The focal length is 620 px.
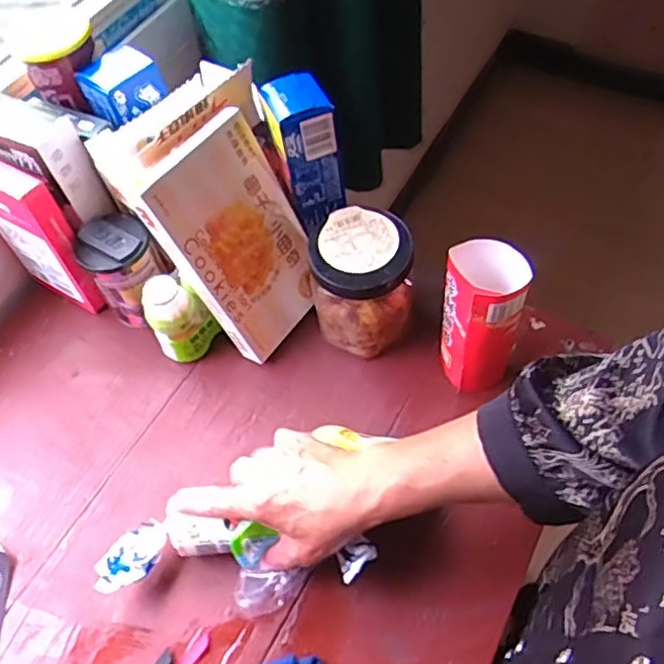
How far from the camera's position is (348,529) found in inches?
16.64

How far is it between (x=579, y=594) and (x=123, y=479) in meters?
0.381

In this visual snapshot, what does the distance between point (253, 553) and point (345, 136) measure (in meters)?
0.619

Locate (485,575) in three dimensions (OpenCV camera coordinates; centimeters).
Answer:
(12.2, 19.2, 48.6)

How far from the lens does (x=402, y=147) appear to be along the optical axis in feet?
3.205

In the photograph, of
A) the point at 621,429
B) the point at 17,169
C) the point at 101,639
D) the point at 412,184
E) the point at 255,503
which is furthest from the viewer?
the point at 412,184

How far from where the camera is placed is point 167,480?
0.549m

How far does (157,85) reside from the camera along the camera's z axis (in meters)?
0.566

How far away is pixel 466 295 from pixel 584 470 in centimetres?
15.6

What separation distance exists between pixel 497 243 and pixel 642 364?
14.1 cm

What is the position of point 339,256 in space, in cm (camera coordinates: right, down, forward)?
(0.6, -6.4, 52.2)

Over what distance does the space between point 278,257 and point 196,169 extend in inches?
4.64

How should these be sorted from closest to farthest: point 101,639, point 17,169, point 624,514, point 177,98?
point 624,514 → point 101,639 → point 17,169 → point 177,98

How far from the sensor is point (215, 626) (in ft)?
1.582

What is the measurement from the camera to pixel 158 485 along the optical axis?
54.6cm

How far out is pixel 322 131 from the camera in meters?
0.517

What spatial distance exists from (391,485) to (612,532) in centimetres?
13.9

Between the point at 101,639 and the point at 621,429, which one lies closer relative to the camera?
the point at 621,429

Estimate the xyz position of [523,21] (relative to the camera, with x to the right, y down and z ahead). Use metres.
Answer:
(0.689, -1.117, 2.207)

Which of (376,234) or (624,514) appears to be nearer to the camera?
(624,514)

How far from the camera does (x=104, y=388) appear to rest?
1.985 feet

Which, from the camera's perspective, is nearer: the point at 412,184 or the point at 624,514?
the point at 624,514

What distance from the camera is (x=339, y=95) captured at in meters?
0.826
